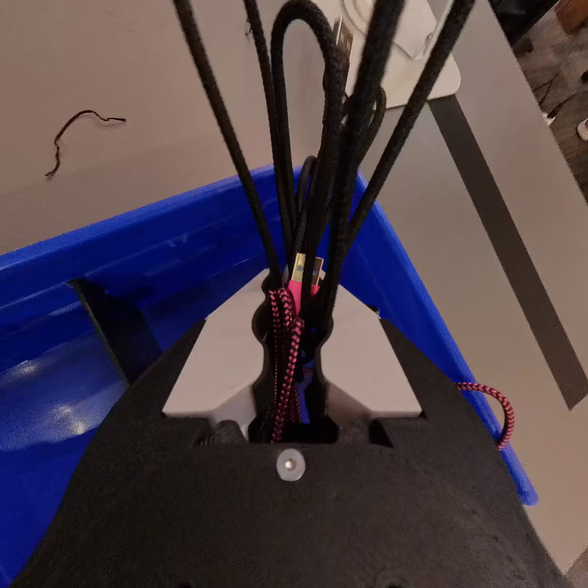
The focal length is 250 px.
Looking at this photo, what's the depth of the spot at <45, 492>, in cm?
~15.5 cm.

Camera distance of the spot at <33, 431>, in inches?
~6.2 in.

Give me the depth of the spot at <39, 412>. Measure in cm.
~15.9 cm.

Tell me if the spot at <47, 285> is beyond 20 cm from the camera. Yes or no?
No.

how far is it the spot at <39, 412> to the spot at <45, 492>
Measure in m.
~0.049 m.

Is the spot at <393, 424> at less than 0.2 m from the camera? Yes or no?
Yes.

